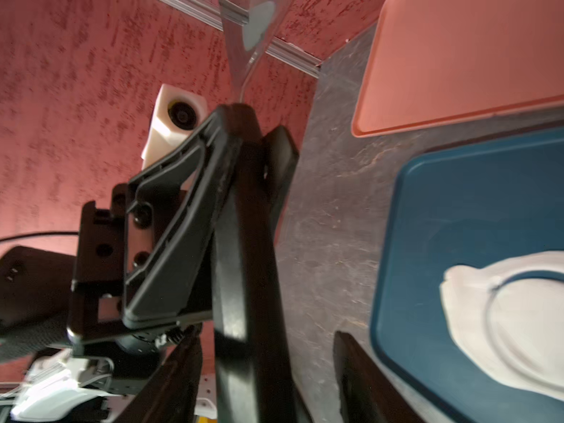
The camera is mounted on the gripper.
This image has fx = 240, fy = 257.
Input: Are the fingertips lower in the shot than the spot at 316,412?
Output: No
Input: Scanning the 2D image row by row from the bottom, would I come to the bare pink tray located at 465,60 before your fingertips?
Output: No
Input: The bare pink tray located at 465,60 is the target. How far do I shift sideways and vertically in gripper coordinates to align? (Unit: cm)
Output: Right 25.6 cm / up 11.1 cm
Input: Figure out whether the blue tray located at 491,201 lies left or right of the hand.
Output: Right
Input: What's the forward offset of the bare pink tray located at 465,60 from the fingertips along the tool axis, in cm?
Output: 29.6 cm
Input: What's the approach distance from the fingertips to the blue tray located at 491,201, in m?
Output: 0.169 m
